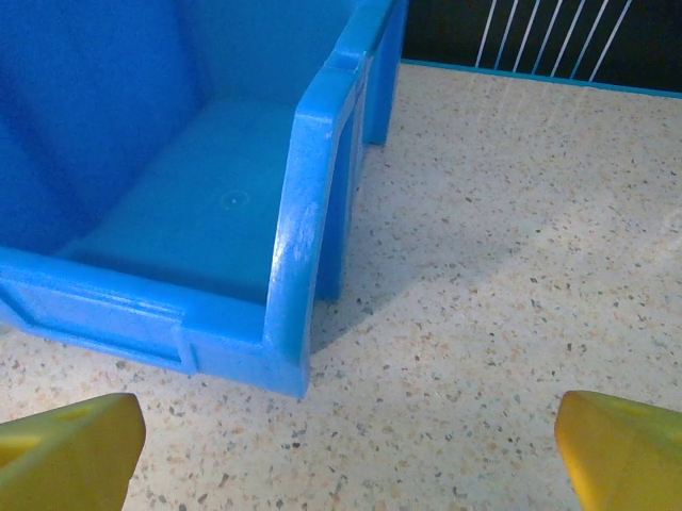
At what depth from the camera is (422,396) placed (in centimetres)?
17.3

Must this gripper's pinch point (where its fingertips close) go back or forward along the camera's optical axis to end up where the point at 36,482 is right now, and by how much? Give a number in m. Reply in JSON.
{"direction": "back", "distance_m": 0.030}

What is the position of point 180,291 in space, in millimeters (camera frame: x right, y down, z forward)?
(-52, 10, 133)

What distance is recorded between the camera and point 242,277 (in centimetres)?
20.5

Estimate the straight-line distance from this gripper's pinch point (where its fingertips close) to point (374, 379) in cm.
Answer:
8.6

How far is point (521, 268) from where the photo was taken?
0.730 feet

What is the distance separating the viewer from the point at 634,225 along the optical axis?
251 millimetres

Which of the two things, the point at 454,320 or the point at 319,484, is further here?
the point at 454,320

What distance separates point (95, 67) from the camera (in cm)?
20.5

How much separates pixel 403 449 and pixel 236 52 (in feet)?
0.896

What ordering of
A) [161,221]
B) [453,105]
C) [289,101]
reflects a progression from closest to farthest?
[161,221], [289,101], [453,105]

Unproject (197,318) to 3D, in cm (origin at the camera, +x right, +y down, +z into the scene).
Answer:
(-4.4, 1.8, 12.7)

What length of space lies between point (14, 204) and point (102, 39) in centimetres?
9.3

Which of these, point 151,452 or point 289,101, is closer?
point 151,452

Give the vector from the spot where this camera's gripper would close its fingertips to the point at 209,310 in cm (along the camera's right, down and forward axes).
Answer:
(-4.3, -1.9, 3.6)

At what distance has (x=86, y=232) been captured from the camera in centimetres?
21.8

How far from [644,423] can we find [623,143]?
310 mm

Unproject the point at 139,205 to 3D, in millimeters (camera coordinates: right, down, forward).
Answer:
(-115, -30, 234)

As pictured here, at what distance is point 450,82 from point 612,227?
189mm

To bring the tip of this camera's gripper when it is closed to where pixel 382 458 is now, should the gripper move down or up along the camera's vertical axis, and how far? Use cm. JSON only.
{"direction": "down", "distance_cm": 4.0}

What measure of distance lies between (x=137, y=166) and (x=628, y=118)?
37.1cm

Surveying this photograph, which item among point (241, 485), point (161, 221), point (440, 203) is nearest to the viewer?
point (241, 485)

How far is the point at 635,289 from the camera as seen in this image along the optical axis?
217 millimetres

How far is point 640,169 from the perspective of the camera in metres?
0.289

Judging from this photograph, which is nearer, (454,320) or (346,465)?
(346,465)

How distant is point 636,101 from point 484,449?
13.79 inches

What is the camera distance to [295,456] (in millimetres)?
155
